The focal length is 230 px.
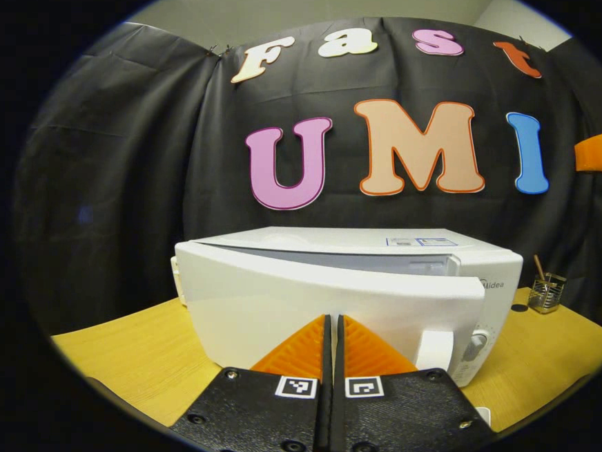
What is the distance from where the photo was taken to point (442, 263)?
0.172 meters

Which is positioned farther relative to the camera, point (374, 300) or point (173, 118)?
point (173, 118)

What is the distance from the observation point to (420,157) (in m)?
0.442

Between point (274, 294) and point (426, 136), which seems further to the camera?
point (426, 136)

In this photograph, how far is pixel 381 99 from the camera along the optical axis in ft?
1.555

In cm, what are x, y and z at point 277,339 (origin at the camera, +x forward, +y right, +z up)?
(17.1, -2.4, -11.3)

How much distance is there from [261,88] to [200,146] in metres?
0.352

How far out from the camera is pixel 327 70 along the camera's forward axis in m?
0.554

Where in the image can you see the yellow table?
(122, 362)

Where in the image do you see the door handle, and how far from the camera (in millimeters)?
(434, 350), 94 millimeters

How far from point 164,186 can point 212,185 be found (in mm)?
196

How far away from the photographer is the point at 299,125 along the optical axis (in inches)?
23.45

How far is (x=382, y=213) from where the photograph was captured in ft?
1.668

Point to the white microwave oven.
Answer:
(343, 293)

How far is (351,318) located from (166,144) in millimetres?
893

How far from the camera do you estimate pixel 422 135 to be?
17.04 inches

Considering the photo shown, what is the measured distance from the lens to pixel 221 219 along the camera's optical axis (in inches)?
29.68

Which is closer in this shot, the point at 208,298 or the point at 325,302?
the point at 325,302

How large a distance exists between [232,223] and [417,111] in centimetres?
68.3

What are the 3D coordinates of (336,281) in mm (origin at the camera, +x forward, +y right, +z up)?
(140, 23, -42)
